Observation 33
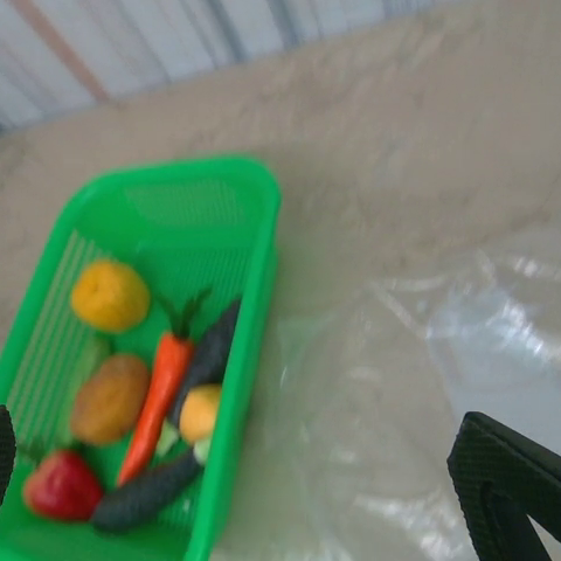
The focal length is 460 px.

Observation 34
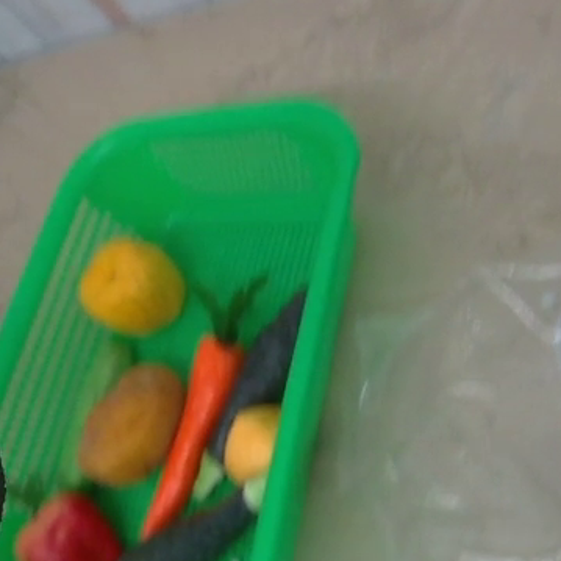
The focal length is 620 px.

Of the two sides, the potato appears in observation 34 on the left.
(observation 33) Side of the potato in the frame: left.
